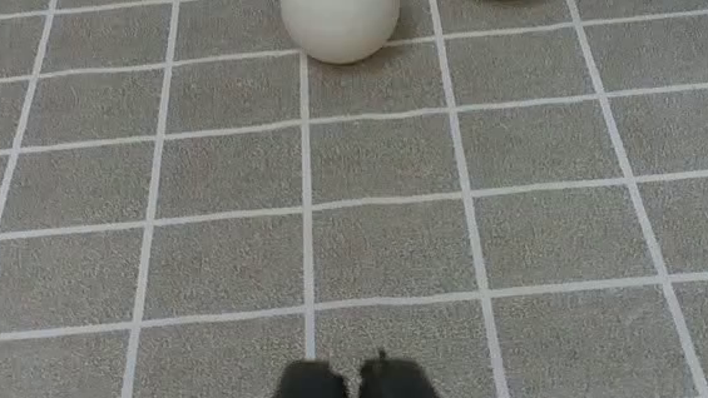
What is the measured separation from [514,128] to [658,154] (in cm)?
4.4

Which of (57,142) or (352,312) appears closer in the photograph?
(352,312)

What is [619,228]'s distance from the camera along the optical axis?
1.050 ft

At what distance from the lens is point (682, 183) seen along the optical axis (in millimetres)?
332

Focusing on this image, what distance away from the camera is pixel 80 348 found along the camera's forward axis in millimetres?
298

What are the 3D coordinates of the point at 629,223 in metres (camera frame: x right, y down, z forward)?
(0.078, 0.007, 0.321)

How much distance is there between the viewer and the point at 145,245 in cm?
32.4

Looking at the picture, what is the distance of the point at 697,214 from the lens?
1.058 feet

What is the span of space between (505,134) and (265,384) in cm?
11.6

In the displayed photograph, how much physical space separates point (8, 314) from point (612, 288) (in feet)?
0.536

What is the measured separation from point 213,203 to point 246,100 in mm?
49

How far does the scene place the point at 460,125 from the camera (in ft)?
1.168

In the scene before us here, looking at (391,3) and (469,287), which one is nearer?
(469,287)

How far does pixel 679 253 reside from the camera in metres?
0.313

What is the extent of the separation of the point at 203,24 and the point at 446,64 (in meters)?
0.089

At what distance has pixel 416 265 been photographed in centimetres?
31.3

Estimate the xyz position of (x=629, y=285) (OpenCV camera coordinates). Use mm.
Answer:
(73, 23, 304)

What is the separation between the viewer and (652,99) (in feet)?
1.183

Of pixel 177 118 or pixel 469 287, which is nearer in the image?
pixel 469 287

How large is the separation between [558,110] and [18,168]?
0.560 ft

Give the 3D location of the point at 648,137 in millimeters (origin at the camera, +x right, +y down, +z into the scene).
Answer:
(90, -19, 348)
